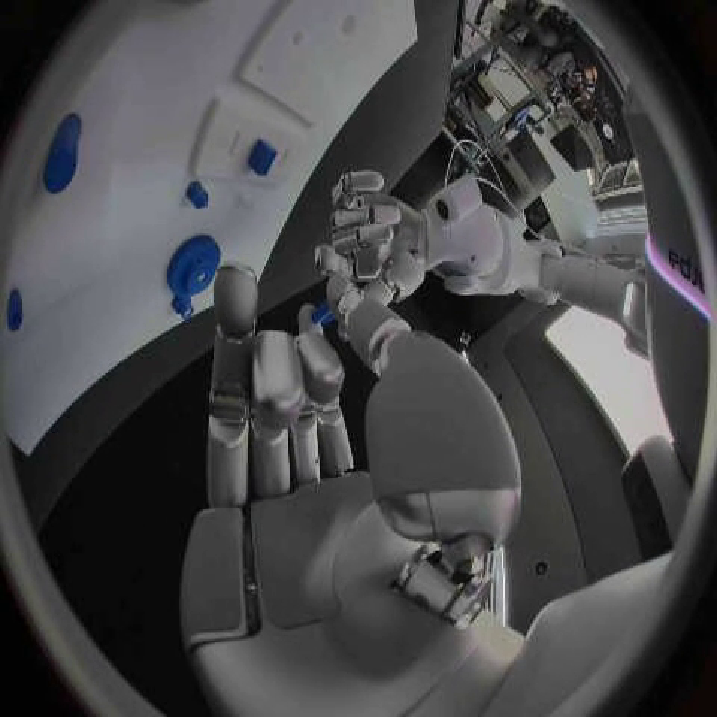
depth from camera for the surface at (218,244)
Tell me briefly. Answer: Roughly 186 millimeters from the viewpoint.
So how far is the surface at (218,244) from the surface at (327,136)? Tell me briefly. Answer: I'd say 171 millimeters.
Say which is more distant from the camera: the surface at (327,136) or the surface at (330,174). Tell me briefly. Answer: That would be the surface at (330,174).
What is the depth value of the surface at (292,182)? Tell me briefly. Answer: Roughly 220 millimeters.
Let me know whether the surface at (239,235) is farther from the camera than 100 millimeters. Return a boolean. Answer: True
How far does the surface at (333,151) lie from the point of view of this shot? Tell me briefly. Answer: It's roughly 232 millimeters from the lens.
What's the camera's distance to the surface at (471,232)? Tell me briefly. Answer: 201 millimeters or so.
